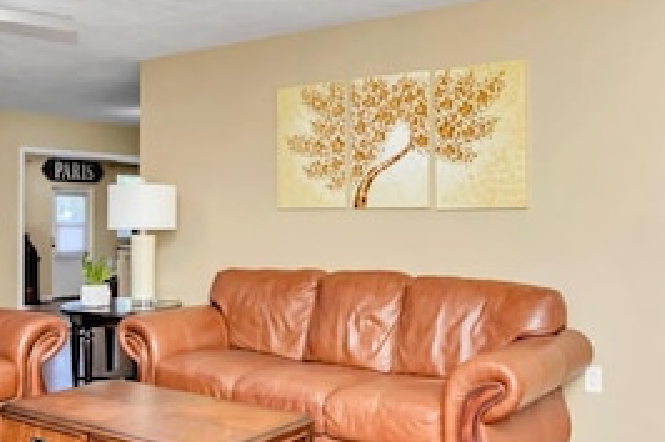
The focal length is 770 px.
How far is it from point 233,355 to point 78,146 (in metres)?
5.48

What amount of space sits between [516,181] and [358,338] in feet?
3.75

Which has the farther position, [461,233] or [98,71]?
[98,71]

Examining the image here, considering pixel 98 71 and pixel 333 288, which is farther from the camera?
pixel 98 71

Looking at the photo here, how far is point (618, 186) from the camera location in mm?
3641

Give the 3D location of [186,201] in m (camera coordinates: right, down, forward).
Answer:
(-1.02, -0.15, 5.35)

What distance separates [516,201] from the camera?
3.92 meters

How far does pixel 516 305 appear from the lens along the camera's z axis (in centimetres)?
361

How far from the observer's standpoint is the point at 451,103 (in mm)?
4128

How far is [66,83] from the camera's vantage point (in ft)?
21.3

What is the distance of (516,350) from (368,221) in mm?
1567

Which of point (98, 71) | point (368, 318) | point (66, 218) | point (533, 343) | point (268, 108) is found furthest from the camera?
point (66, 218)

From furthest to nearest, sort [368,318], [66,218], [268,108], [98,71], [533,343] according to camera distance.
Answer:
[66,218] > [98,71] > [268,108] > [368,318] > [533,343]

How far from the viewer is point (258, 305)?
4.37 meters

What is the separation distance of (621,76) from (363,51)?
150cm

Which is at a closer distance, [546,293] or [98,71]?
[546,293]

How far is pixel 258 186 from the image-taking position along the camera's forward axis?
4.96m

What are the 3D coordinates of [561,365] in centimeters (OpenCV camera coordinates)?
(96, 61, 325)

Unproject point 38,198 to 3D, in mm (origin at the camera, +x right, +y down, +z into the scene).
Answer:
(-4085, -326, 10695)

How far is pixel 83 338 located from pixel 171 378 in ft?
5.29

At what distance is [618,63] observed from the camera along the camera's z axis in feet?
11.9

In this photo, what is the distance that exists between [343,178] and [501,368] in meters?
1.93

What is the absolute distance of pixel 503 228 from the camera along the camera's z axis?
3982 mm
